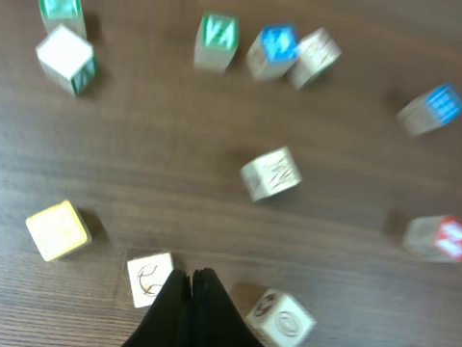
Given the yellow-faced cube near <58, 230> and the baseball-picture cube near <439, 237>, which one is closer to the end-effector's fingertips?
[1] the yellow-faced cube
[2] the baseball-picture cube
[1]
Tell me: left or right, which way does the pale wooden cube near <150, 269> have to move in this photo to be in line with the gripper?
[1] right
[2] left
[1]
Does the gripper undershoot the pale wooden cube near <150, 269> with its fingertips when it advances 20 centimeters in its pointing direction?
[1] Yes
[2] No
[2]
